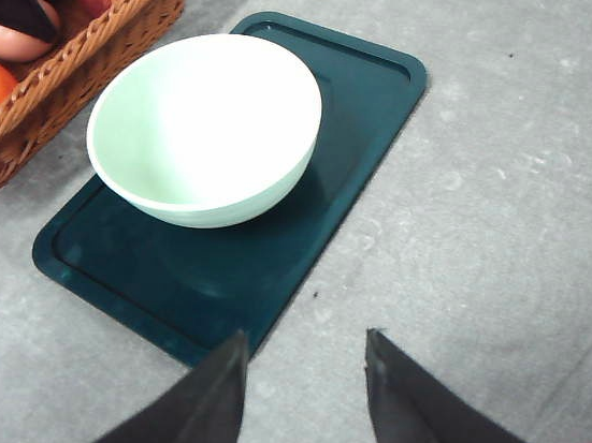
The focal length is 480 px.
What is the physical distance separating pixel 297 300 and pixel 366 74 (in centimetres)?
18.5

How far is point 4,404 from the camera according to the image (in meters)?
0.267

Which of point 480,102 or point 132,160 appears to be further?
point 480,102

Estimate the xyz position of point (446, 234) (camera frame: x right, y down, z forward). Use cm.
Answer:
(9.2, 0.8, 29.5)

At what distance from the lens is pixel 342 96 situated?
0.357 meters

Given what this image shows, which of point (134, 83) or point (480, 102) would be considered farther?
point (480, 102)

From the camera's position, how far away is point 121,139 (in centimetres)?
29.6

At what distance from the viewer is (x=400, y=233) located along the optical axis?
11.76 inches

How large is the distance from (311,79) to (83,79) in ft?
0.582

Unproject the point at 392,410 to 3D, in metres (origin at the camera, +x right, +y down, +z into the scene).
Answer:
(0.019, 0.037, 0.095)

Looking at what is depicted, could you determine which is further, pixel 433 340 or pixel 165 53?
pixel 165 53

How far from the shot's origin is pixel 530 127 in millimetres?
331

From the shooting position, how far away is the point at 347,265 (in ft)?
0.954

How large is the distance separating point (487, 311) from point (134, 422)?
0.758 ft

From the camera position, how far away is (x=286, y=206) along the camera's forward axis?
313mm

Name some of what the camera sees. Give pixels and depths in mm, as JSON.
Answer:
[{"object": "bowl", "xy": [206, 128], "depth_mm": 331}, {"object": "tray", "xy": [360, 93], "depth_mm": 356}]

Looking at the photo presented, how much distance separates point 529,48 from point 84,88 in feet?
1.093

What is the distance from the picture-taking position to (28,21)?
1.110ft
